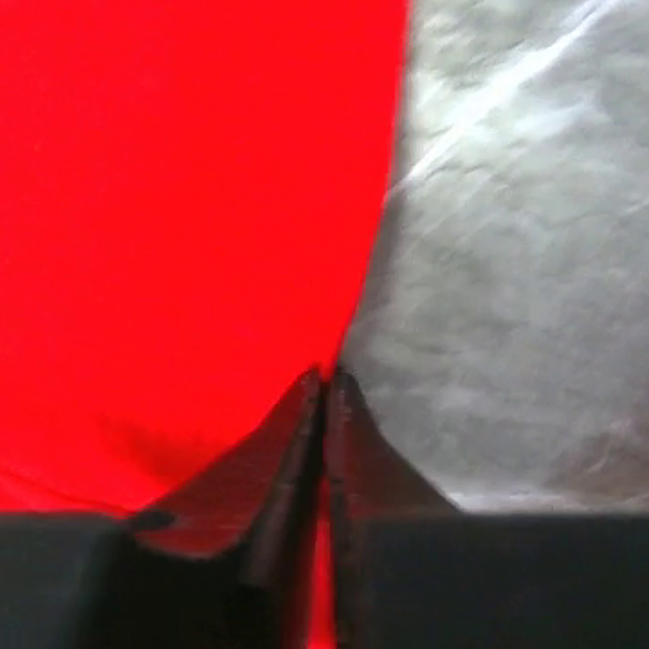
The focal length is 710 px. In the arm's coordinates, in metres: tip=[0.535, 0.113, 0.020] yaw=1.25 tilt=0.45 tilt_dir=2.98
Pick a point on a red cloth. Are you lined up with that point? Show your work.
Red cloth: pixel (78, 109)
Going straight down, the gripper lands at: (326, 387)
Gap right in the image ≈ -0.043 m
Gap up in the image ≈ 0.057 m
Image right, in the arm's axes = (cos(yaw), sin(yaw)) = (cos(1.25), sin(1.25)) = (0.315, 0.949)
Image up, in the arm's axes = (-sin(yaw), cos(yaw)) = (-0.949, 0.315)
Move = gap right × image right + gap up × image up = -0.043 × (0.315, 0.949) + 0.057 × (-0.949, 0.315) = (-0.068, -0.023) m
Target = tip + move = (0.535, 0.113) + (-0.068, -0.023) = (0.467, 0.090) m
Distance to move = √((-0.068)² + (-0.023)²) = 0.072 m
Lined up (within 0.02 m)? 0.072 ≥ 0.02, so no
